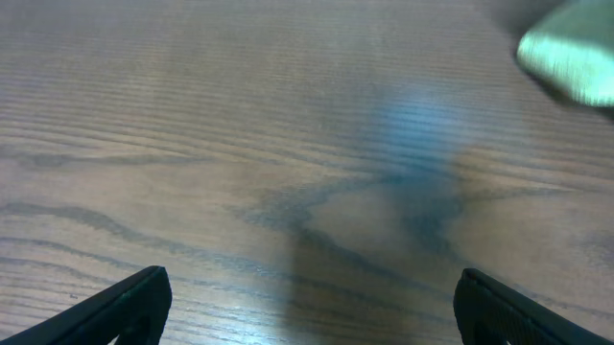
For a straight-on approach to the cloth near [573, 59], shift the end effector 19 centimetres to the right and 5 centimetres up.
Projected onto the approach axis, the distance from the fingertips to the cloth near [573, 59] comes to 16 centimetres.
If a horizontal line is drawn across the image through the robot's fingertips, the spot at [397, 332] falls below it.
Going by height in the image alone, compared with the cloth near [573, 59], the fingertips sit lower.
